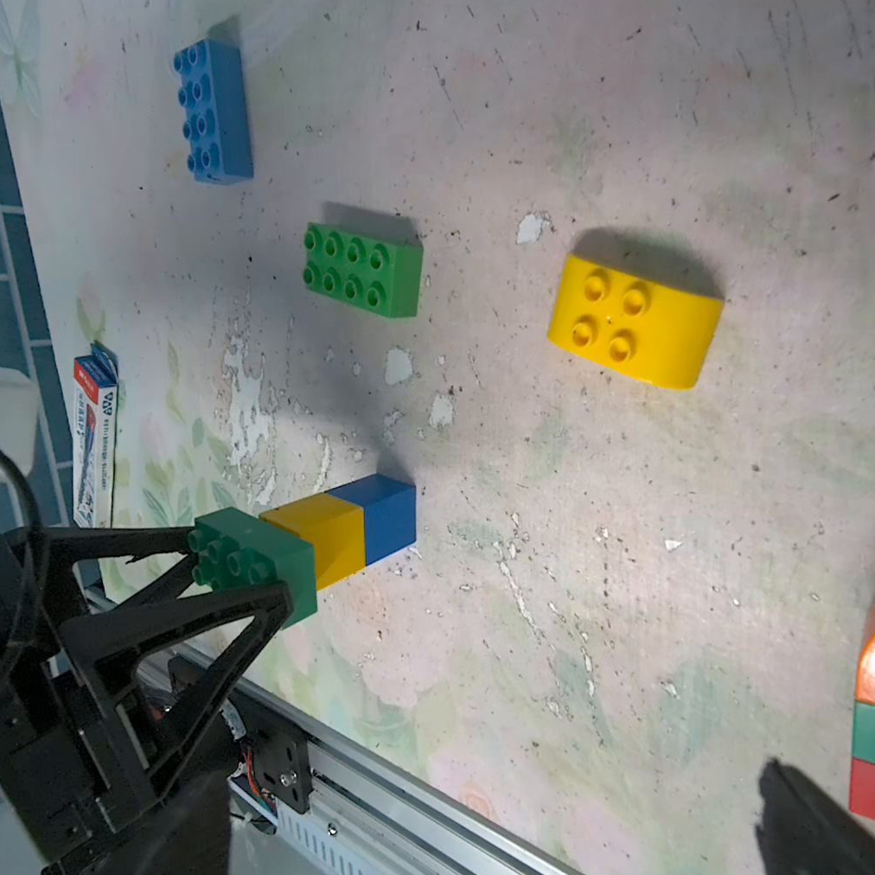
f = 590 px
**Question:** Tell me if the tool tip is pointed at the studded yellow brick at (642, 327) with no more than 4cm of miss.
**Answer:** no

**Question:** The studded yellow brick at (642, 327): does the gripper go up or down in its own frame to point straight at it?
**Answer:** up

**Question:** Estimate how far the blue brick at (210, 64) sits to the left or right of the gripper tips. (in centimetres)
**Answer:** 15.2 left

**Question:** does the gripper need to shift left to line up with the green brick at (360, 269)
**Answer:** yes

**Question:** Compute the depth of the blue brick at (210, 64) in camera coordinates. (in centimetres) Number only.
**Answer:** 32.3

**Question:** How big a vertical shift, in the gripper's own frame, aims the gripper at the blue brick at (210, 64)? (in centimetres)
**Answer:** 12.7 up

